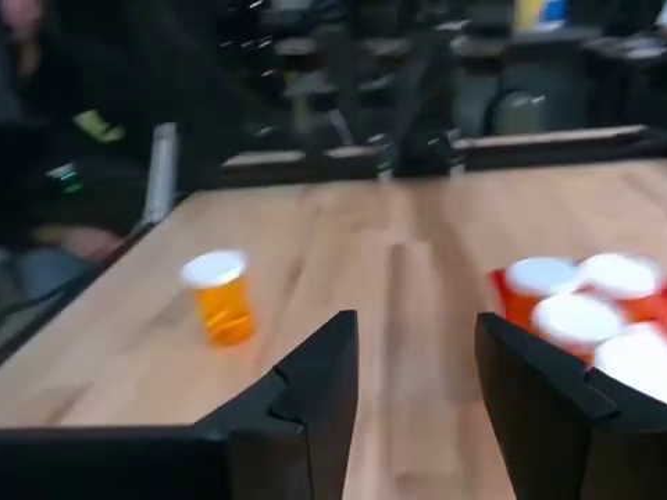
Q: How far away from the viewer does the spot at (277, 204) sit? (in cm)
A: 65.0 centimeters.
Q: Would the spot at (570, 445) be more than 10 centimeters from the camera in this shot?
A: Nope.
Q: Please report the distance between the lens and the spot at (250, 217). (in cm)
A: 62.0 centimeters.
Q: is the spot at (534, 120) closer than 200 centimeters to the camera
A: Nope.
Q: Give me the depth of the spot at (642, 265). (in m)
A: 0.272 meters.
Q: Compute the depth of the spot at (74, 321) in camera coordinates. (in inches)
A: 17.5 inches.
